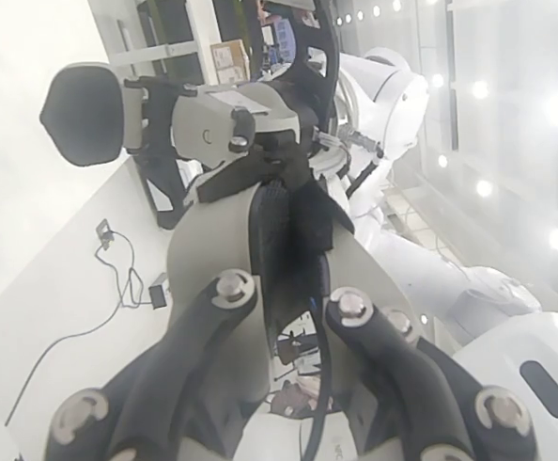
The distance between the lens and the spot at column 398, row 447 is 2.7 inches.
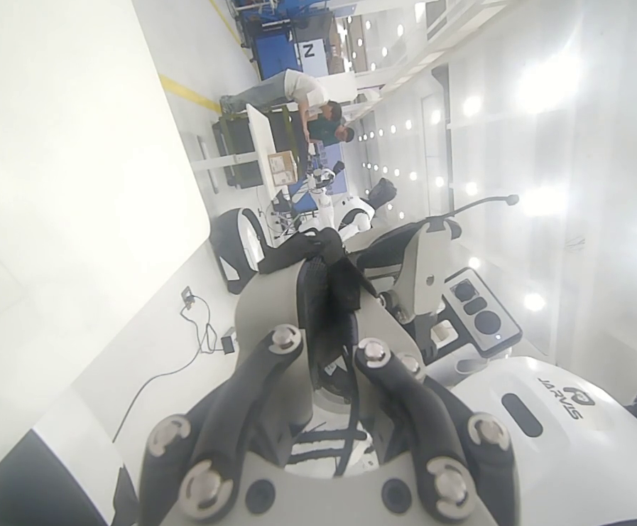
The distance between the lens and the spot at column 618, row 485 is 12.4 inches.
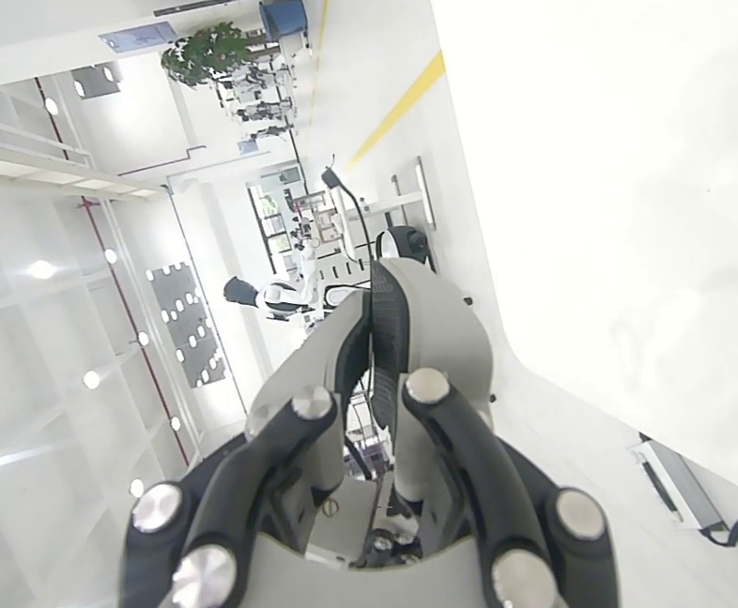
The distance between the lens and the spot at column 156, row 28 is 177.5 inches.
